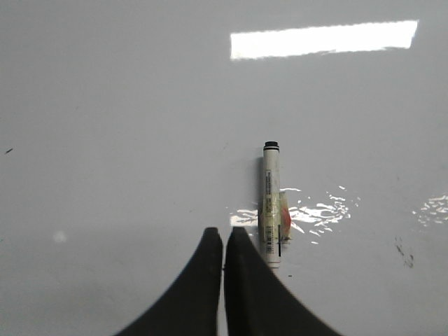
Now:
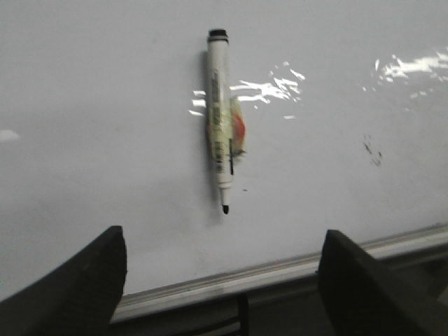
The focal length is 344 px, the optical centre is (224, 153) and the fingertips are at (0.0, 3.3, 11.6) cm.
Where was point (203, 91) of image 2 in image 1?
[258, 187]
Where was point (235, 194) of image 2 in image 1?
[282, 277]
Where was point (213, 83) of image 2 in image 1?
[267, 179]
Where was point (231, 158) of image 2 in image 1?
[279, 241]
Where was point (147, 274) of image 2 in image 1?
out of view
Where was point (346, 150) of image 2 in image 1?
[380, 250]
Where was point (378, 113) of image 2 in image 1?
[406, 219]
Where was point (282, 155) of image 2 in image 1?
[323, 248]
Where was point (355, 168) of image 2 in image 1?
[389, 267]
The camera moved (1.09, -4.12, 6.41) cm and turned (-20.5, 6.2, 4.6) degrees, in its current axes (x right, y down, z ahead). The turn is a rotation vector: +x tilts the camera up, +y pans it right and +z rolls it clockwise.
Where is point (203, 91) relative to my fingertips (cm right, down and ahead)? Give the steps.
Match in image 1: (258, 187)
Lens distortion: small
With the camera's turn undone = (258, 187) rotated by (20.5, -6.2, -4.6) degrees = (218, 60)
Disparity in y = 60 − 91 = -31 px
Pixels from centre = 60 − 153 = -93 px
Depth = (focal length × move down − pixels from centre × move ahead) ÷ disparity = (344 × (-4.12) − (-93) × 6.41) ÷ (-31) = (-1417.28 − (-596.13)) ÷ (-31) = -821.15 ÷ (-31) = 26.5 cm
Right of the camera = (x − centre x) × depth ÷ focal length = (203 − 224) × 26.5 ÷ 344 = -1.6 cm
Down from the camera = (y − centre y) × depth ÷ focal length = (91 − 153) × 26.5 ÷ 344 = -4.8 cm
From the fingertips = (right, down, depth) − fingertips = (-1.6, -4.8, 26.5) − (0.0, 3.3, 11.6) = (-1.6, -8.1, 14.9) cm
Between the fingers? no
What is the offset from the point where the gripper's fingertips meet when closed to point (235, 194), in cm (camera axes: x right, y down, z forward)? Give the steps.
Match in image 1: (282, 277)
Lens distortion: small
With the camera's turn undone = (282, 277) rotated by (20.5, -6.2, -4.6) degrees = (246, 145)
Disparity in y = 145 − 194 = -49 px
Pixels from centre = 145 − 153 = -8 px
Depth = (focal length × move down − pixels from centre × move ahead) ÷ disparity = (344 × (-4.12) − (-8) × 6.41) ÷ (-49) = (-1417.28 − (-51.28)) ÷ (-49) = -1366 ÷ (-49) = 27.9 cm
Right of the camera = (x − centre x) × depth ÷ focal length = (235 − 224) × 27.9 ÷ 344 = 0.9 cm
Down from the camera = (y − centre y) × depth ÷ focal length = (194 − 153) × 27.9 ÷ 344 = 3.3 cm
From the fingertips = (right, down, depth) − fingertips = (0.9, 3.3, 27.9) − (0.0, 3.3, 11.6) = (0.9, 0.0, 16.3) cm
Between the fingers? no
